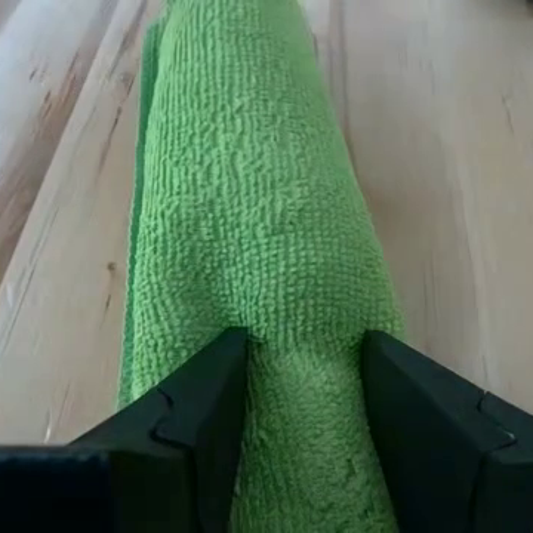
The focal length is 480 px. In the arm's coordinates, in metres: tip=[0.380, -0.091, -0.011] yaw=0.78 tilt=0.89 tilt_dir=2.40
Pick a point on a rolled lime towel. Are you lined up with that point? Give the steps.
Rolled lime towel: at (258, 282)
Going straight down, the gripper lands at: (313, 354)
Gap right in the image ≈ -0.011 m
Gap up in the image ≈ 0.013 m
Image right, in the arm's axes = (cos(yaw), sin(yaw)) = (cos(0.78), sin(0.78)) = (0.711, 0.703)
Image up, in the arm's axes = (-sin(yaw), cos(yaw)) = (-0.703, 0.711)
Move = gap right · image right + gap up · image up = -0.011 · (0.711, 0.703) + 0.013 · (-0.703, 0.711) = (-0.017, 0.002) m
Goal = tip + move = (0.380, -0.091) + (-0.017, 0.002) = (0.363, -0.089) m
Length of the move = √((-0.017)² + 0.002²) = 0.017 m
Lined up (within 0.02 m)? 0.017 < 0.02, so yes
